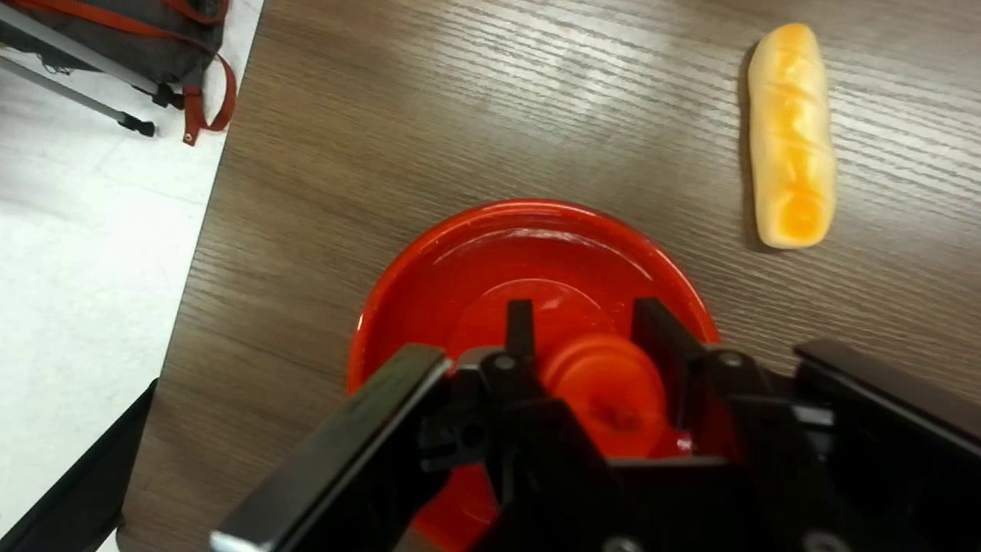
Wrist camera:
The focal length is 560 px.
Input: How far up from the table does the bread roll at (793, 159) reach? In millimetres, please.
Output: 27
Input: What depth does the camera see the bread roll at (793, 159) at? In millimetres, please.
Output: 247
